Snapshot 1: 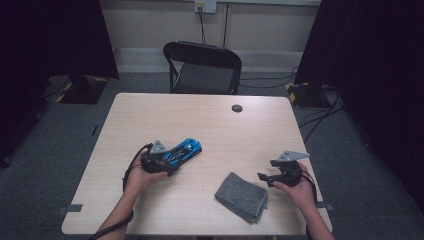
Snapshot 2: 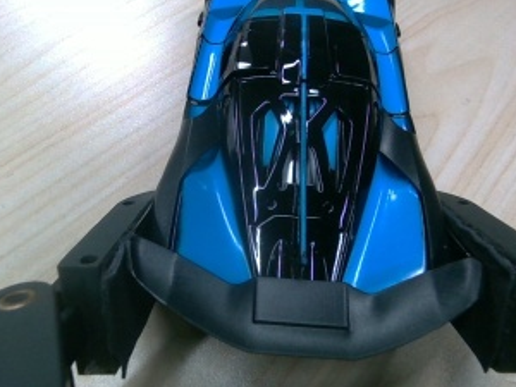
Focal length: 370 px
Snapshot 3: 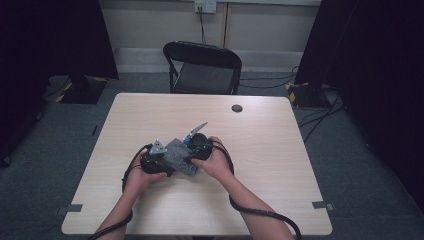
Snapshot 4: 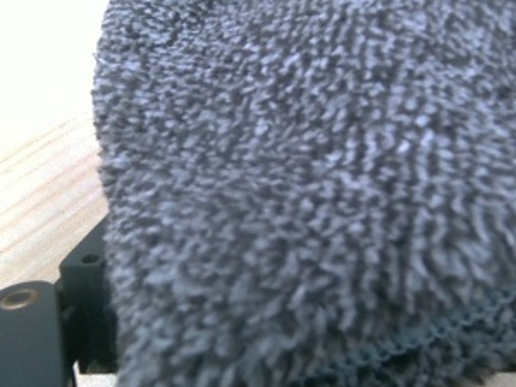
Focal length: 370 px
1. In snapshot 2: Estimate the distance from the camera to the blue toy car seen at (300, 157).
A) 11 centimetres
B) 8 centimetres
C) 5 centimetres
B
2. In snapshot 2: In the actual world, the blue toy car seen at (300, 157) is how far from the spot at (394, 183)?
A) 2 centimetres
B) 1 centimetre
A
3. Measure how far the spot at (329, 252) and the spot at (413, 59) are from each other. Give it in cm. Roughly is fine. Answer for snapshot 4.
4 centimetres.
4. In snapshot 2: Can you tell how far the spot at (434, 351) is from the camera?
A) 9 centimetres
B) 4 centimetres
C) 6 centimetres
A
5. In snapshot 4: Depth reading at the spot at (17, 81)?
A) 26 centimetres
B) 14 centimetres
B
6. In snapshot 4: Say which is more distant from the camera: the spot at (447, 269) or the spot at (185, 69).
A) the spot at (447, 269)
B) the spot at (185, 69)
B
